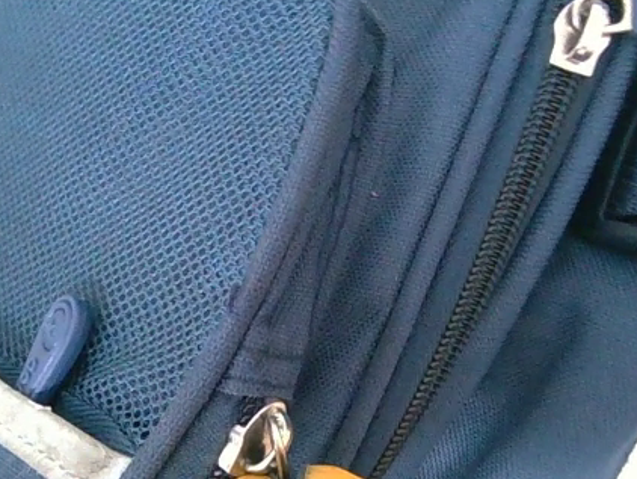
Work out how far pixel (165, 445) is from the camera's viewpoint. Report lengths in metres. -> ~0.089 m
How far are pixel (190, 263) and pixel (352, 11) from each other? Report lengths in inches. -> ~2.0 in
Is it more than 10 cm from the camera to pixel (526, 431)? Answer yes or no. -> yes
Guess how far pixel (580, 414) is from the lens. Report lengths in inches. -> ~5.5 in
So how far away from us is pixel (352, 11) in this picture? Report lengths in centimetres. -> ~10.2 cm
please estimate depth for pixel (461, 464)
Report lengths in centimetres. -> ~13.8 cm
